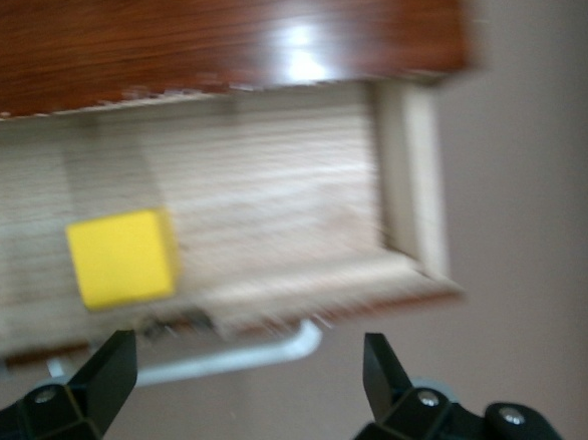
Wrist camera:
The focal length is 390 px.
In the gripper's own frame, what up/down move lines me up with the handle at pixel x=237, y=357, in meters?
down 0.102
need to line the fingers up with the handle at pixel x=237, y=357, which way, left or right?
left
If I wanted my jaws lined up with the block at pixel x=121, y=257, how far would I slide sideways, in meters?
left 0.073
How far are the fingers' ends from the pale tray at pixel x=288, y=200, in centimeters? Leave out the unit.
13.3
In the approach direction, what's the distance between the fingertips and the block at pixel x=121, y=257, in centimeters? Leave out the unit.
4.7
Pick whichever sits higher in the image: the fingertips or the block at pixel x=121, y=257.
the block at pixel x=121, y=257
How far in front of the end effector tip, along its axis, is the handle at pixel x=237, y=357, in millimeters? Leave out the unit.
174
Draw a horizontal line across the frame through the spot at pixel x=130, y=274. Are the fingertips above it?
no
